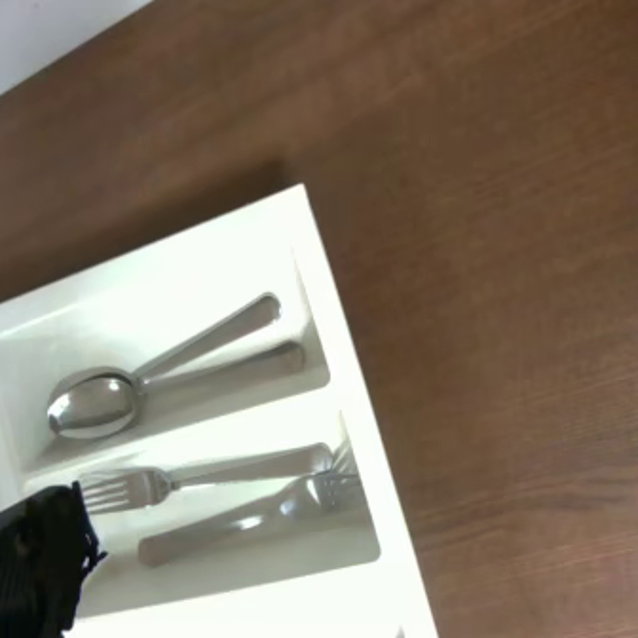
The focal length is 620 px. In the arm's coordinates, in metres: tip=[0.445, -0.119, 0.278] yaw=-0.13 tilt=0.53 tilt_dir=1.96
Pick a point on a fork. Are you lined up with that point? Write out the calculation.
Fork: pixel (118, 488)
Where the gripper would land: (513, 363)
Gap right in the image: about -0.275 m
Gap up in the image: about -0.096 m
Image right, in the arm's axes = (cos(yaw), sin(yaw)) = (cos(-0.13), sin(-0.13)) = (0.992, -0.130)
Image up, in the arm's axes = (-sin(yaw), cos(yaw)) = (0.130, 0.992)
Move = gap right * image right + gap up * image up = -0.275 * (0.992, -0.130) + (-0.096) * (0.130, 0.992) = (-0.285, -0.059) m
Target = tip + move = (0.445, -0.119) + (-0.285, -0.059) = (0.160, -0.178) m
Distance to move = sqrt((-0.285)^2 + (-0.059)^2) = 0.291 m
Lined up (within 0.02 m)? 0.291 >= 0.02, so no
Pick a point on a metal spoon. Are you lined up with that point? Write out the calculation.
Metal spoon: pixel (97, 399)
Where the gripper would land: (513, 363)
Gap right in the image: about -0.284 m
Gap up in the image: about -0.032 m
Image right, in the arm's axes = (cos(yaw), sin(yaw)) = (cos(-0.13), sin(-0.13)) = (0.992, -0.130)
Image up, in the arm's axes = (-sin(yaw), cos(yaw)) = (0.130, 0.992)
Move = gap right * image right + gap up * image up = -0.284 * (0.992, -0.130) + (-0.032) * (0.130, 0.992) = (-0.286, 0.005) m
Target = tip + move = (0.445, -0.119) + (-0.286, 0.005) = (0.159, -0.114) m
Distance to move = sqrt((-0.286)^2 + 0.005^2) = 0.286 m
Lined up (within 0.02 m)? 0.286 >= 0.02, so no
